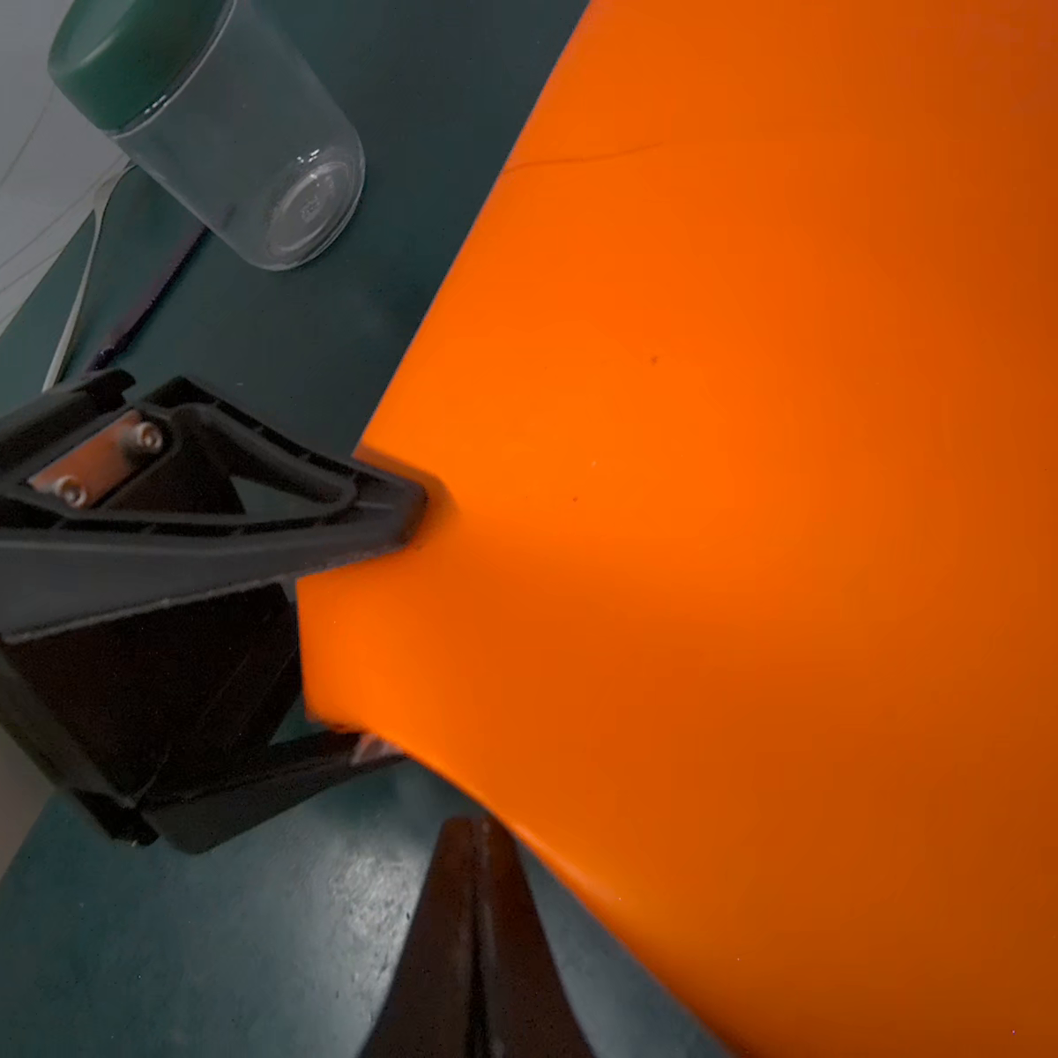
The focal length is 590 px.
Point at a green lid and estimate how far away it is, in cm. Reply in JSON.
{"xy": [124, 46], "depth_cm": 22.0}
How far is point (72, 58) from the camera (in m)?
0.227
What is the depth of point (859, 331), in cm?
9.3
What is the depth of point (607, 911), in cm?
8.7
